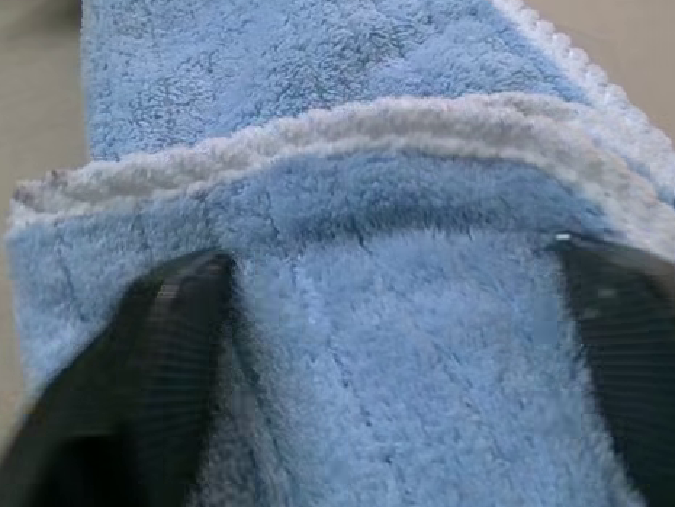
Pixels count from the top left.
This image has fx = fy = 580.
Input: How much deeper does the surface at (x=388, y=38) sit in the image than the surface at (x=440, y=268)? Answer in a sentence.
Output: That's about 2.8 cm.
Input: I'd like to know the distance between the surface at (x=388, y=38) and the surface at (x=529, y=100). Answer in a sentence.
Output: My estimate is 3.6 cm.
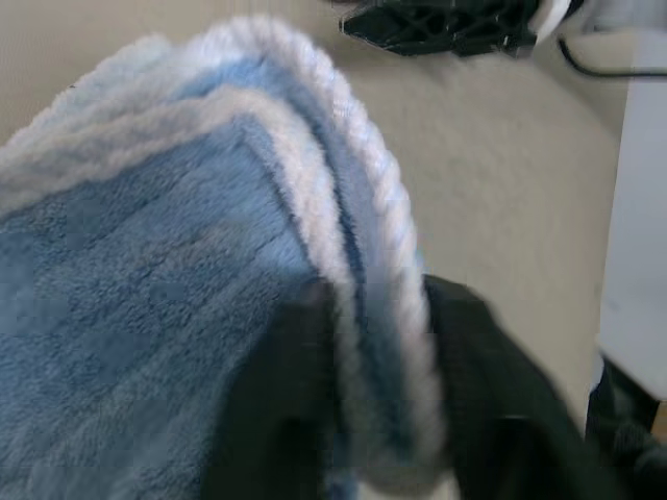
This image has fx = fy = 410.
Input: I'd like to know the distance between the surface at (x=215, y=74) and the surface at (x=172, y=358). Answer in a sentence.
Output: My estimate is 6.6 cm.
